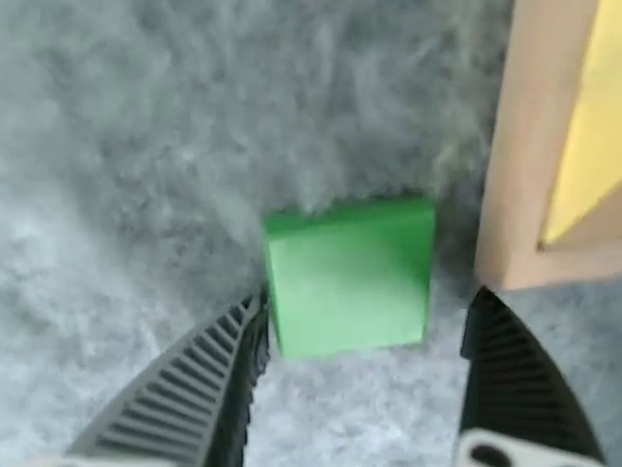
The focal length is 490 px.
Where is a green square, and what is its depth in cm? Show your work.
Location: (349, 269)
Opposite edges: (271, 287), (430, 268)
Size in pixels = sqrt((430 - 271)^2 + (287 - 268)^2) = 160 px
Physical size ≈ 3.5 cm
Depth = focal length * physical size / size in pixels = 490 * 3.5 / 160 = 10.7 cm
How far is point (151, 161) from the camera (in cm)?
9.6
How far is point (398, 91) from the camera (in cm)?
9.5
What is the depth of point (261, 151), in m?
0.10
